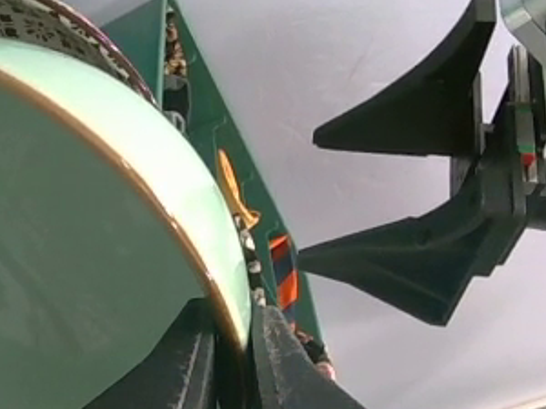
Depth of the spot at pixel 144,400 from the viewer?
90 millimetres

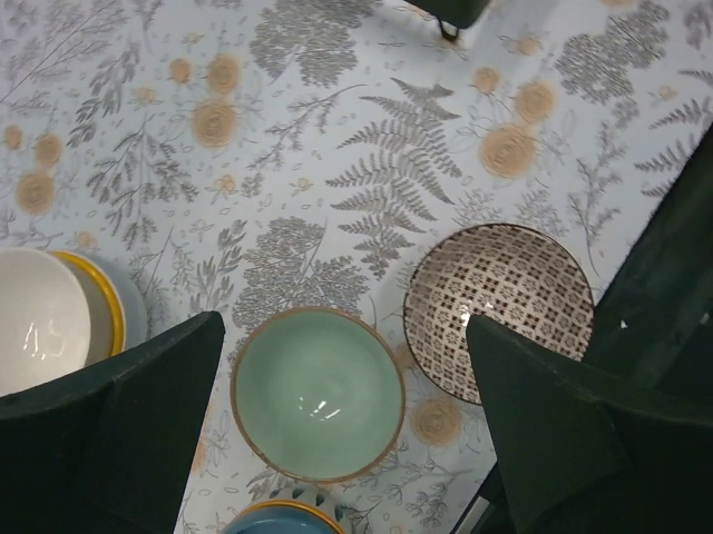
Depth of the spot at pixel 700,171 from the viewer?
309 millimetres

